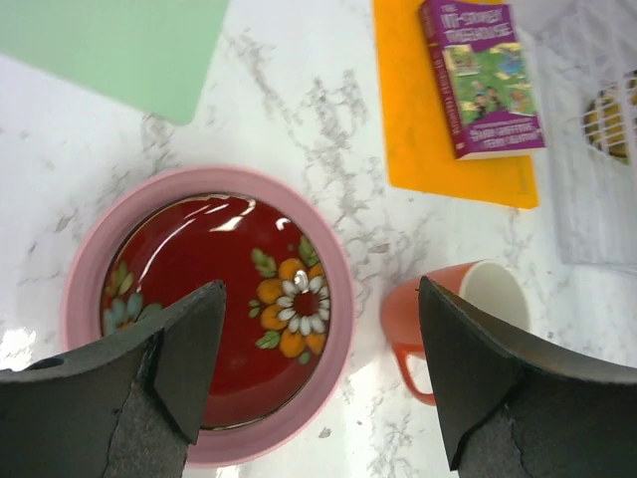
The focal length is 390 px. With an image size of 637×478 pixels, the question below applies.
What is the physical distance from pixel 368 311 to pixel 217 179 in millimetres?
175

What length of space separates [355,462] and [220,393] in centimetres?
13.6

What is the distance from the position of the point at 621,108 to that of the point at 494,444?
566 mm

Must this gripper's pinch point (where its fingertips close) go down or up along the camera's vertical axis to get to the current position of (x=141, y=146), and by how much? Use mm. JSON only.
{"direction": "up", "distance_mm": 86}

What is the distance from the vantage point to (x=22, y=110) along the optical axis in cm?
24.7

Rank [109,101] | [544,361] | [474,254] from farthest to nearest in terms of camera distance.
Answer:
[474,254] > [109,101] > [544,361]

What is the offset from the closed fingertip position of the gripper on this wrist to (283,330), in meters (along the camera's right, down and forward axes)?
(-0.029, 0.049, 0.144)

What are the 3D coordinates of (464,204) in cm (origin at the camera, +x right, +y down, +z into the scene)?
(16.3, -4.2, 45.3)

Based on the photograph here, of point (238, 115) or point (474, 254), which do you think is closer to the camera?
point (238, 115)

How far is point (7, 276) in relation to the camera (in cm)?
22.7

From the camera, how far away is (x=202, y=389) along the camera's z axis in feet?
0.398

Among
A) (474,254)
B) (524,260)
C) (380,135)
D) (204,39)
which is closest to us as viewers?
(204,39)

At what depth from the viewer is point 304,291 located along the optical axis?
0.307 metres

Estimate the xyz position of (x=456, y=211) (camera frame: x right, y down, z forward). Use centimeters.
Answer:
(15.0, -3.3, 44.3)

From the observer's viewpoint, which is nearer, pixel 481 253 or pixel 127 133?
pixel 127 133

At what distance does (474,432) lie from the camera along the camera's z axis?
0.093 metres

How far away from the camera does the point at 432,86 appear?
1.525ft

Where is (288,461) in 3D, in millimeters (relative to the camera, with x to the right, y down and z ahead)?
(-27, 165, 290)

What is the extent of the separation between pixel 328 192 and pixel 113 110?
0.181 metres

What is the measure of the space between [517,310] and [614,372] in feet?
0.897

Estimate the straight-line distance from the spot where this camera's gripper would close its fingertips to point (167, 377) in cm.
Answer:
6.7

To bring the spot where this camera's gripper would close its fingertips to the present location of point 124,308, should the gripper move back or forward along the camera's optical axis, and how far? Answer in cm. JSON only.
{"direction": "forward", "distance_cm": 8.9}

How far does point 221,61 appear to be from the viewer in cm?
32.7

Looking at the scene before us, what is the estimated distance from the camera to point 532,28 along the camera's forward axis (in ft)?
2.017

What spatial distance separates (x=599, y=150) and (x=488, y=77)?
343 mm

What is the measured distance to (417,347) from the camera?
1.029ft

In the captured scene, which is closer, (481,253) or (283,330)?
(283,330)
